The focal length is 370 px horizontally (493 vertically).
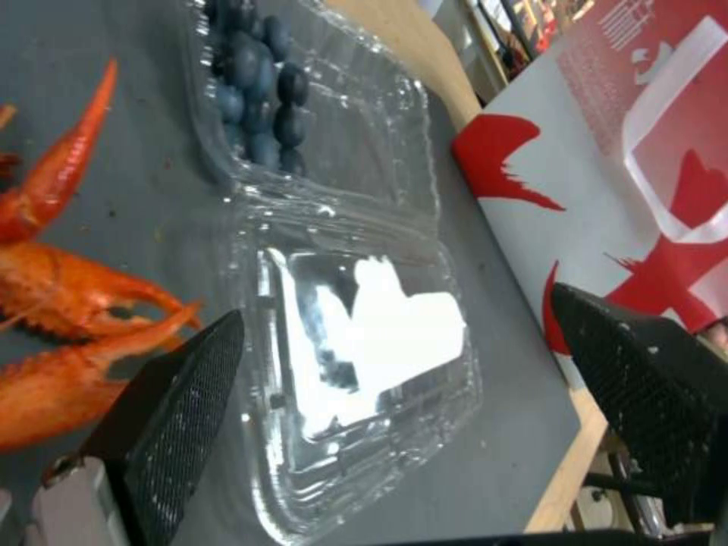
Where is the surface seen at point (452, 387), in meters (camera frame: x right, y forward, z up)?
(0.065, 0.269, -0.060)

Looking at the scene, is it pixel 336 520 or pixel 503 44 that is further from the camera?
pixel 503 44

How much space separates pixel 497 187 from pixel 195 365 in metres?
0.44

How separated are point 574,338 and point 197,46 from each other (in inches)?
7.17

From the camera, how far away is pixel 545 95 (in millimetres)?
423

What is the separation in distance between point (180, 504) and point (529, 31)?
1644 mm

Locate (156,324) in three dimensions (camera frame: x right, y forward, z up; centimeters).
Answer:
(-6.7, 11.9, -1.1)

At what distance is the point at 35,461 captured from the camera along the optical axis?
10.0cm

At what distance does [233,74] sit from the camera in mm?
174

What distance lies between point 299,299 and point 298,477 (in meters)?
0.07

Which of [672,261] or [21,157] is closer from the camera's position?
[21,157]

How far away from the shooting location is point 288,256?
0.647 ft

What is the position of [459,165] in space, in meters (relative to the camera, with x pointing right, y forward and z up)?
(0.128, 0.493, 0.114)

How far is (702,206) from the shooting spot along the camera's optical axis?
341 millimetres

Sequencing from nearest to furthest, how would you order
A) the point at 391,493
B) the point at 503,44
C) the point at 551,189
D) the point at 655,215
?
1. the point at 391,493
2. the point at 655,215
3. the point at 551,189
4. the point at 503,44

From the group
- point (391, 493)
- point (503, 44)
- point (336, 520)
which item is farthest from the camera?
point (503, 44)

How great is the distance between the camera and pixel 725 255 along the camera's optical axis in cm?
36.3

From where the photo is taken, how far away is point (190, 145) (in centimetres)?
18.1

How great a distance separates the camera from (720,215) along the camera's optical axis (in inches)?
12.80

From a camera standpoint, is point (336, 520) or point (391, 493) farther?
point (391, 493)

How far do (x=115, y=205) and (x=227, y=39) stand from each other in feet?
0.26

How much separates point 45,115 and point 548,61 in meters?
0.46

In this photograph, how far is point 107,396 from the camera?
4.06 inches
